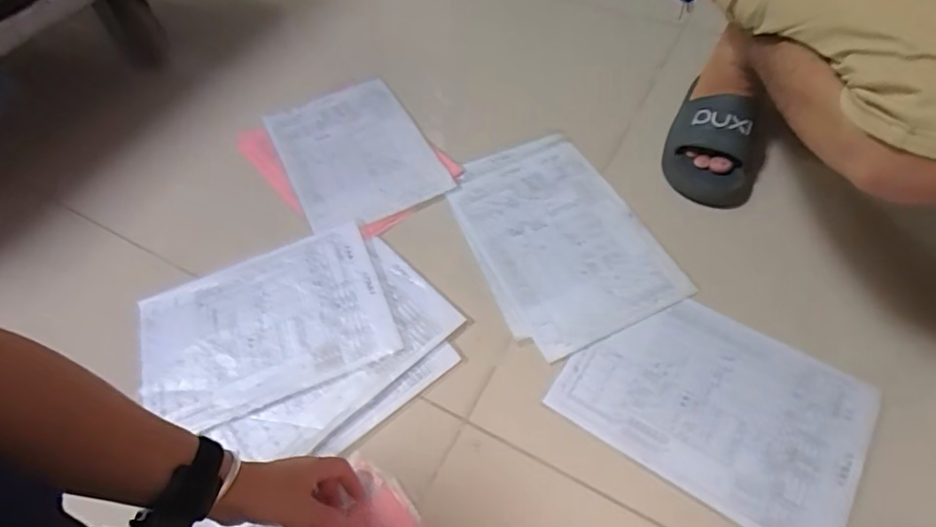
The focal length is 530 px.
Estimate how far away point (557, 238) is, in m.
0.71
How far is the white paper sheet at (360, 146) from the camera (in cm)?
81.0
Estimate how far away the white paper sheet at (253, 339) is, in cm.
65.5
